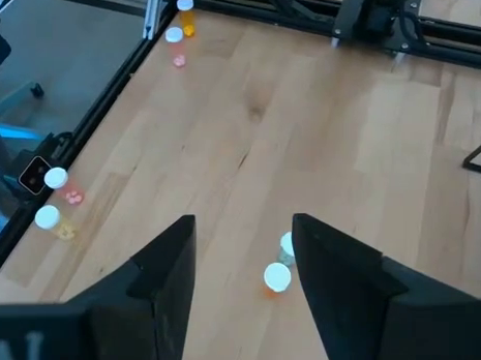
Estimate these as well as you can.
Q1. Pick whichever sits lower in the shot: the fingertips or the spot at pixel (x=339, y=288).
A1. The spot at pixel (x=339, y=288).

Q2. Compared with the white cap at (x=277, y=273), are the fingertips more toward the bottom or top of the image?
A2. Top.

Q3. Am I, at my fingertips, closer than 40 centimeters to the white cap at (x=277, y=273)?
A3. Yes.

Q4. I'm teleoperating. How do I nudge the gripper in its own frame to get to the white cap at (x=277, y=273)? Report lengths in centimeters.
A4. 5.1 centimeters right / 15.5 centimeters down / 18.0 centimeters forward.

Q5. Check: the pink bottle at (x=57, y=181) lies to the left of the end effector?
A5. Yes.

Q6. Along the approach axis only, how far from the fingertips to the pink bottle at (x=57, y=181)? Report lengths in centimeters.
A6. 28.1 centimeters.

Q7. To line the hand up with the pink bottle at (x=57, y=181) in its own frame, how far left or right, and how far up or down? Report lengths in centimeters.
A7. 20.7 centimeters left / 9.6 centimeters down.

